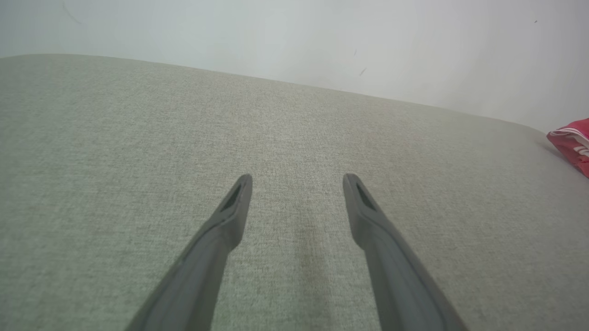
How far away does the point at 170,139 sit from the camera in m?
0.17

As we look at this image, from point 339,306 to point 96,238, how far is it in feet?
0.43

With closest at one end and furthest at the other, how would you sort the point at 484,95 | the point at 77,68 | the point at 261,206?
the point at 261,206, the point at 77,68, the point at 484,95

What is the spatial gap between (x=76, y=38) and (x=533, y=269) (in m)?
0.72

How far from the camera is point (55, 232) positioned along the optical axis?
4.27 inches

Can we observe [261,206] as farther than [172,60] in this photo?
No

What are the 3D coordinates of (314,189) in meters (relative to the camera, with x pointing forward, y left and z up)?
(0.163, -0.014, -0.011)

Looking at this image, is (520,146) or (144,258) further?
(520,146)

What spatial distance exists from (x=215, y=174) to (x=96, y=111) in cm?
13.2

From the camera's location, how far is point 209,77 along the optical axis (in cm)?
28.9

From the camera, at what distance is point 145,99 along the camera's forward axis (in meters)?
0.21

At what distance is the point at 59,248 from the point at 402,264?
0.15 meters

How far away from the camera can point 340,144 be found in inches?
8.38

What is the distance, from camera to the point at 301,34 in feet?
1.48

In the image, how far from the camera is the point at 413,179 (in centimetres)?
19.7

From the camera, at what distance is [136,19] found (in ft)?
1.29

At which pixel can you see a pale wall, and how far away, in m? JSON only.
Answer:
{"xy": [294, 36], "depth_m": 0.452}

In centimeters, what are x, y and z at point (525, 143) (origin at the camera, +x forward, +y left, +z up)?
(35.0, -38.2, 5.2)
